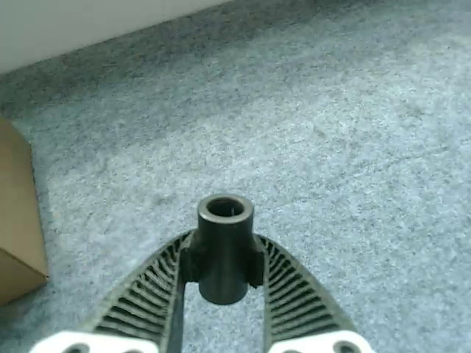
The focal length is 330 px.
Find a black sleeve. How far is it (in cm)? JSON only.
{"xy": [224, 243], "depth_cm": 10.0}
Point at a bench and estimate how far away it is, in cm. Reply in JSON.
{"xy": [331, 110], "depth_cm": 27.3}
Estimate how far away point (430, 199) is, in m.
0.211
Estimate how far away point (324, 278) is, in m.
0.189
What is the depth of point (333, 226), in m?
0.208
